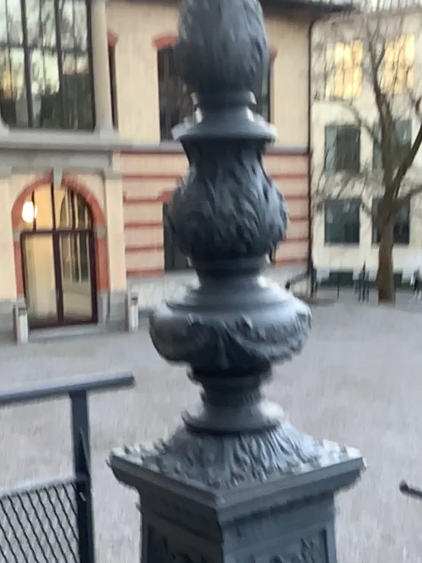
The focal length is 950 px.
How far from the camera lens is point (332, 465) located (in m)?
2.24

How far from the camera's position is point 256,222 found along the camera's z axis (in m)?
2.16

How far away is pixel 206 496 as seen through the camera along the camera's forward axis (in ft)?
6.85

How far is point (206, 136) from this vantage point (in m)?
2.17

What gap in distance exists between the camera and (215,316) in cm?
216

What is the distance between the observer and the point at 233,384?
7.20 ft

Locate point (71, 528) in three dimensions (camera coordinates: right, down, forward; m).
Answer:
(-0.31, 0.55, 2.11)

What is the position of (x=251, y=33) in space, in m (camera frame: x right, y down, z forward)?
(0.09, -0.55, 2.19)

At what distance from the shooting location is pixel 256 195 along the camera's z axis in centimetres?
218

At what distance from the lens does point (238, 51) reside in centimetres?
217

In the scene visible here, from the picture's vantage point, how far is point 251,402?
2.24 metres
